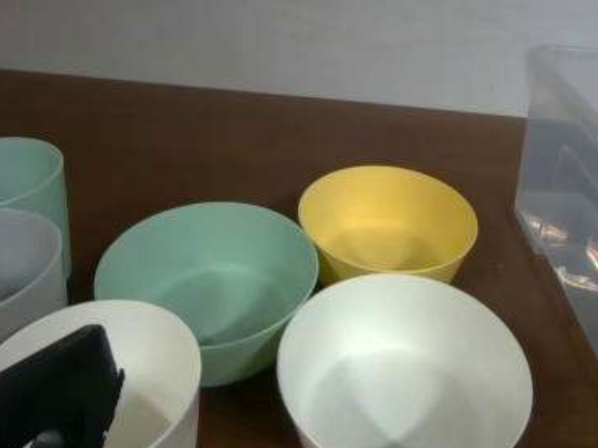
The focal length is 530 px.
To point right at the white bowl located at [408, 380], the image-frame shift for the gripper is down.
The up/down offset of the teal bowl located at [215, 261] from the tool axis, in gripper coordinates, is 14 cm down.
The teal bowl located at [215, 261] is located 27 cm from the end effector's fingertips.
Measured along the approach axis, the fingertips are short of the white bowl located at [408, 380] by 14 cm.
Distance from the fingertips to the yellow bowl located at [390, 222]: 31 cm.
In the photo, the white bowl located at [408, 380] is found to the right of the gripper.
